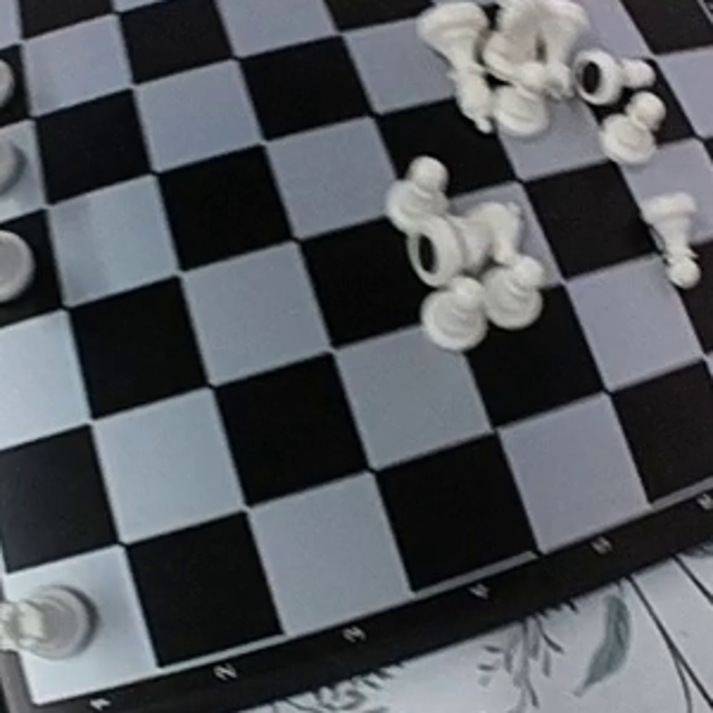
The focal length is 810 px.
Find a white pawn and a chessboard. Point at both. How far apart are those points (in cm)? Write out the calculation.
White pawn: pixel (452, 312), depth ≈ 19.7 cm
Chessboard: pixel (210, 431), depth ≈ 19.6 cm
Difference across the image ≈ 6.6 cm
Depth difference = 19.7 - 19.6 = 0.1 cm
Total distance = √(difference across the image² + depth difference²) = √(6.6² + 0.1²) = 6.6 cm
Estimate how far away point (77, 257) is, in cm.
20.9
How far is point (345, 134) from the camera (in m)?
0.222
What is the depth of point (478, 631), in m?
0.184
